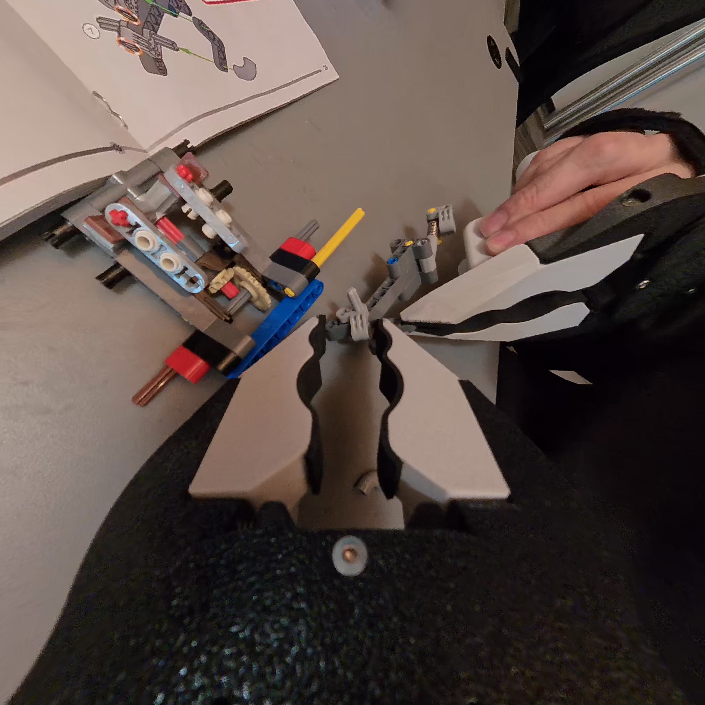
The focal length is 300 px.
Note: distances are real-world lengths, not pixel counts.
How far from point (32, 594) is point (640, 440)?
34.2 cm

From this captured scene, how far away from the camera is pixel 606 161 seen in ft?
0.44

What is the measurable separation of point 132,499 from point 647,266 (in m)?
0.21

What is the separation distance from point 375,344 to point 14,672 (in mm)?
151

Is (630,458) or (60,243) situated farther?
(630,458)

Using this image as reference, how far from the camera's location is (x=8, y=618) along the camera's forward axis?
8.0cm

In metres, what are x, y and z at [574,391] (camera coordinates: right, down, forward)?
(0.225, 0.039, 0.301)

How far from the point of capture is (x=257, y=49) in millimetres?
145

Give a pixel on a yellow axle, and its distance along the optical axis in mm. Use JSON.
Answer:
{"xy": [339, 236], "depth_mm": 136}

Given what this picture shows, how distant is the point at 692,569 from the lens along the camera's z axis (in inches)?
6.99

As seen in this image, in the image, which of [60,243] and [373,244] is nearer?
[60,243]

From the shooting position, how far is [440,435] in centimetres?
7.6

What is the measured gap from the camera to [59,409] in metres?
0.09

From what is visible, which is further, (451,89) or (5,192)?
(451,89)

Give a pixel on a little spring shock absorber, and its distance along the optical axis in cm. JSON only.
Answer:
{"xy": [433, 228], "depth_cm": 16.6}

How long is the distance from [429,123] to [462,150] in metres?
0.05

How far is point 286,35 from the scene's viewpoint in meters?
0.16

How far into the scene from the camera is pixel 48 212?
93mm

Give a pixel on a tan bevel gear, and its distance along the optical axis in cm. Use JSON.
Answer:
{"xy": [250, 288], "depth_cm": 11.6}

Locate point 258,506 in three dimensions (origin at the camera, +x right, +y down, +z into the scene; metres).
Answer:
(-0.020, 0.033, 0.064)

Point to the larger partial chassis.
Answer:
(183, 244)

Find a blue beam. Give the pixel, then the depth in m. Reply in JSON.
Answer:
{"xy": [290, 316], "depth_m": 0.121}

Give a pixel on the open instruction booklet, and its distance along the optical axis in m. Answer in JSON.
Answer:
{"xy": [172, 76], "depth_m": 0.115}
